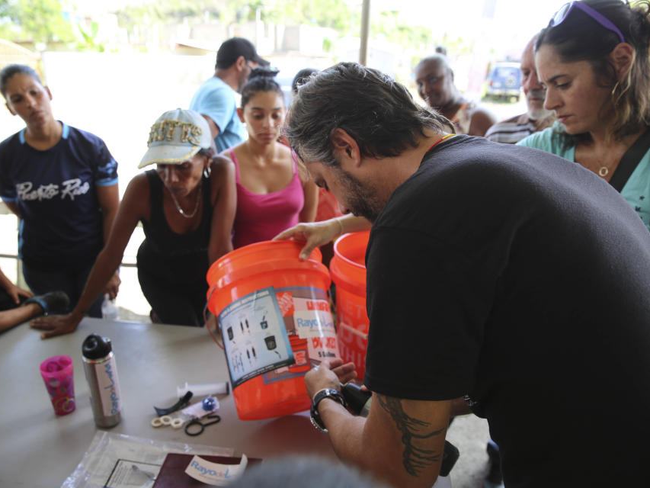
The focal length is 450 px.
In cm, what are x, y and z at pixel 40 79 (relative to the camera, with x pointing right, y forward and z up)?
(-143, 222, 83)

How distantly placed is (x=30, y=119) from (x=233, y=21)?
444 centimetres

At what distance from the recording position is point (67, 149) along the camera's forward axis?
217 centimetres

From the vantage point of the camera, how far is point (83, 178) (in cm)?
219

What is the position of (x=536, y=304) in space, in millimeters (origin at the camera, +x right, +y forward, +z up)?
(310, 671, -89)

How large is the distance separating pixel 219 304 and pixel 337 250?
403 mm

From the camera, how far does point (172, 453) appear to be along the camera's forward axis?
3.50 feet

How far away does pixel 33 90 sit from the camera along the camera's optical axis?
6.98 ft

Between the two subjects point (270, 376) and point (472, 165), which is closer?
point (472, 165)

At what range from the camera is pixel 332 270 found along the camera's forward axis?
1.31 metres

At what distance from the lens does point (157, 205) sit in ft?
5.78

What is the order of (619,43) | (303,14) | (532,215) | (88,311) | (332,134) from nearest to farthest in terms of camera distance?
(532,215) < (332,134) < (619,43) < (88,311) < (303,14)

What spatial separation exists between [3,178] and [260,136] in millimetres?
1287

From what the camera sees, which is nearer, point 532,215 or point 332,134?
point 532,215

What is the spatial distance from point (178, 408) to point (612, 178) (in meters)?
1.47

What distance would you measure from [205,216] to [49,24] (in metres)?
9.09

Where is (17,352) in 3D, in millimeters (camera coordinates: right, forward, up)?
(-1036, 1488, -366)

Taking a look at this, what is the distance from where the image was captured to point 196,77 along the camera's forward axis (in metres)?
6.62

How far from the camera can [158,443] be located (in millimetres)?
1099

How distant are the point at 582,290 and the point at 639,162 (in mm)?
990

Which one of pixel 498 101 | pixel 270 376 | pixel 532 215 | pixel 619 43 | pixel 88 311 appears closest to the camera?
pixel 532 215

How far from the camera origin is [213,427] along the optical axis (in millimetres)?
1164

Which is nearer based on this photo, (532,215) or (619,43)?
(532,215)
